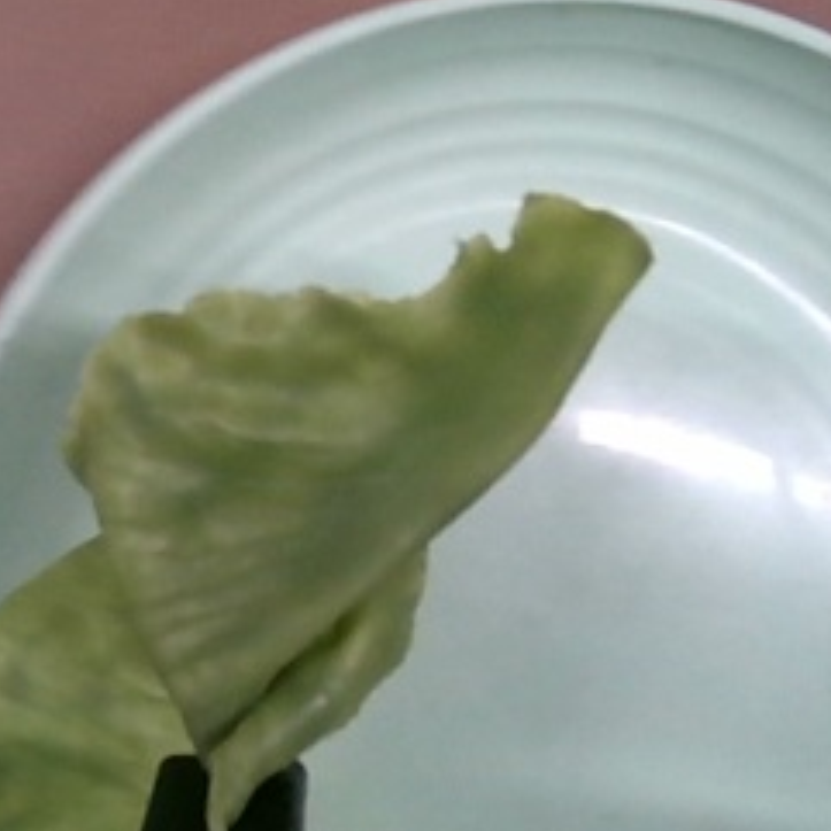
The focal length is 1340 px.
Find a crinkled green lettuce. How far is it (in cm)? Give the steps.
Position in the image: (270, 446)
Opposite edges: (67, 459), (394, 665)
Size in the image = √((394 − 67)² + (665 − 459)²) = 386 px
True size ≈ 4.4 cm
Depth = focal length × true size / size in the image = 1340 × 4.4 / 386 = 15.3 cm
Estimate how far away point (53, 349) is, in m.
0.21
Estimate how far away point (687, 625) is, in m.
0.22
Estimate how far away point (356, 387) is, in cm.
14.7
